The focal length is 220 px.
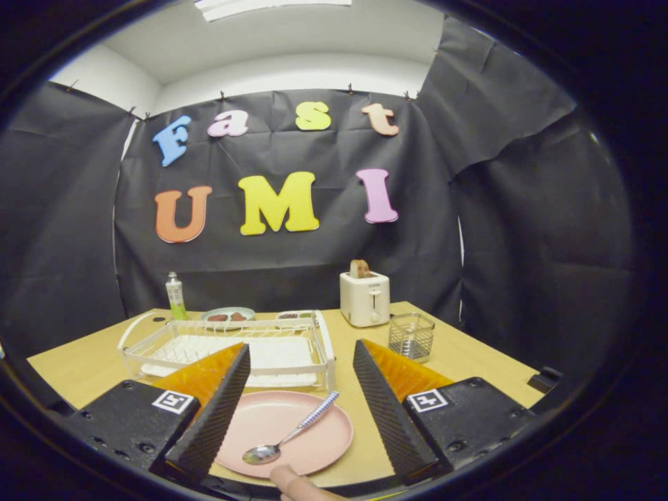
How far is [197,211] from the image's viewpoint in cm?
88.6

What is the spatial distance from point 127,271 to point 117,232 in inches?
10.27

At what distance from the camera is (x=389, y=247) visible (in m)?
1.03

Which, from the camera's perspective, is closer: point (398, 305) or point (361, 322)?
point (361, 322)

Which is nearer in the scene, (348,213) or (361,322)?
(361,322)

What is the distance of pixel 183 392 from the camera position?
6.2cm

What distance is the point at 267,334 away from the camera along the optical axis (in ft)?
1.92

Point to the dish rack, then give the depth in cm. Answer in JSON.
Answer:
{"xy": [280, 353], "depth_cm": 46.6}

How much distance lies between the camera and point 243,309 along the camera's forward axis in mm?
825

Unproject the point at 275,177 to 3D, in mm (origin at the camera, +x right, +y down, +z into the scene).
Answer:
(-260, -394, 965)

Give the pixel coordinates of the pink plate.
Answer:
(277, 431)

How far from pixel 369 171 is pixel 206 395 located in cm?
111.6

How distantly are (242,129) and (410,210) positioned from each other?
0.98m

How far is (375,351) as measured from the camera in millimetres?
126

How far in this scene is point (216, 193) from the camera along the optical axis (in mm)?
907

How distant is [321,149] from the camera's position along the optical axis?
1011 millimetres

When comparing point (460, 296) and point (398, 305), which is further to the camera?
point (460, 296)

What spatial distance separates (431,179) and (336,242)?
64.4cm

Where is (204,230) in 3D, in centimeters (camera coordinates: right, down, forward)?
(-58.1, -10.8, 88.9)
